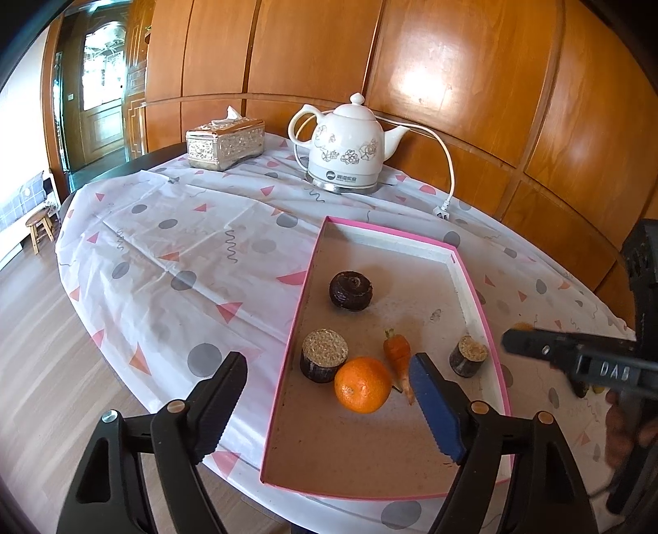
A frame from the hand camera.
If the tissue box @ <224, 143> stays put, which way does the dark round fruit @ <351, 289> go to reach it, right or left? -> left
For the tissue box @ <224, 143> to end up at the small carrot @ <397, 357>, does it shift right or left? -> right
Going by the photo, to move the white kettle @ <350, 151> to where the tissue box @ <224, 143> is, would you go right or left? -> left
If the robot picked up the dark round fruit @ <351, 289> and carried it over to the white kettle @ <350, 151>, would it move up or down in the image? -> up
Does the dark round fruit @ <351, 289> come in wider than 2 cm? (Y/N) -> Y
